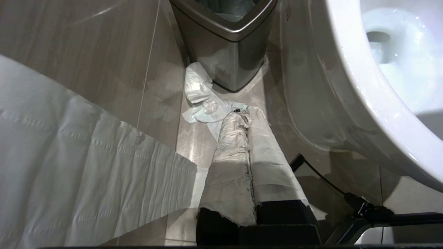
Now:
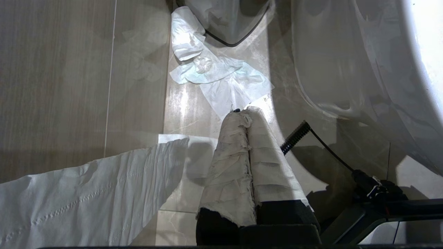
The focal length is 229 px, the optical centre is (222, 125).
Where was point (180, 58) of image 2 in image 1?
[192, 101]
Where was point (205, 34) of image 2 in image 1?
[212, 82]
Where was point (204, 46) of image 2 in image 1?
[211, 92]
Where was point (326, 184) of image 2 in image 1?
[325, 213]
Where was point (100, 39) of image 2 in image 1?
[137, 79]
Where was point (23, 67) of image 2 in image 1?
[94, 89]
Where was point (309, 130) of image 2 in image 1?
[304, 162]
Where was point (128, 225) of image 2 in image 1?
[153, 204]
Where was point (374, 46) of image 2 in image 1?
[330, 76]
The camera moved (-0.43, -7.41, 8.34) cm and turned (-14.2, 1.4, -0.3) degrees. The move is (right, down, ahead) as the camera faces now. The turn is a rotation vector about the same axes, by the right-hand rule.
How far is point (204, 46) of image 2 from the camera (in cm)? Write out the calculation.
Match in image 1: (211, 92)
Lens distortion: small
Corrected for the turn = (211, 92) rotated by (14.2, -1.4, 0.3) degrees = (205, 30)
Shift in y = 30 - 46 = -16 px
Pixels from centre = 30 - 125 = -95 px
Depth = (focal length * move down - pixels from centre * move ahead) / shift = (229 * (-7.41) - (-95) * 8.34) / (-16) = (-1696.89 - (-792.3)) / (-16) = -904.59 / (-16) = 56.5 cm
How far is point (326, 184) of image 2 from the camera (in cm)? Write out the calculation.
Match in image 1: (325, 213)
Lens distortion: small
Corrected for the turn = (325, 213) rotated by (14.2, -1.4, 0.3) degrees = (312, 152)
Shift in y = 152 - 184 = -32 px
Pixels from centre = 152 - 125 = 27 px
Depth = (focal length * move down - pixels from centre * move ahead) / shift = (229 * (-7.41) - 27 * 8.34) / (-32) = (-1696.89 - 225.18) / (-32) = -1922.07 / (-32) = 60.1 cm
